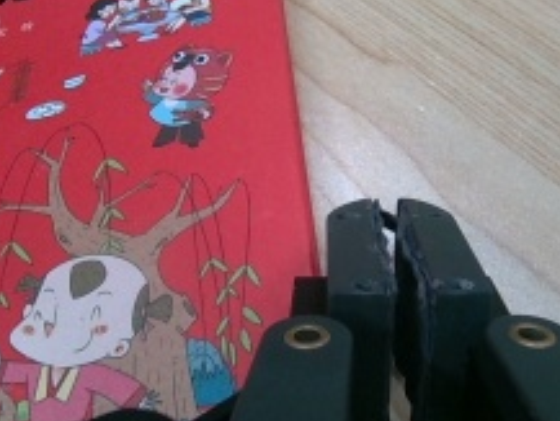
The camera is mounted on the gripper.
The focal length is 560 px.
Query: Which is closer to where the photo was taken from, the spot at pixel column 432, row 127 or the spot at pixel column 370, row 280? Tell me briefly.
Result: It's the spot at pixel column 370, row 280.
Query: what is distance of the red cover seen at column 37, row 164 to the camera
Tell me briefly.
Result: Its depth is about 13.5 centimetres.
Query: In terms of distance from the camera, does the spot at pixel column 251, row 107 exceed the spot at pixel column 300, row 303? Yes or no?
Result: yes
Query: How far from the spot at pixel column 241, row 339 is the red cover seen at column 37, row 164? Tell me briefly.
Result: They're about 6.7 centimetres apart.
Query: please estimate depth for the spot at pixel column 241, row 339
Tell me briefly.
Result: I'd estimate 10.4 centimetres.
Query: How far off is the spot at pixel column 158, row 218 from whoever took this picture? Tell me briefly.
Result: It's about 12.0 centimetres away.
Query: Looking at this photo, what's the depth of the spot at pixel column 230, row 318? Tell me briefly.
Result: 10.6 centimetres, roughly.
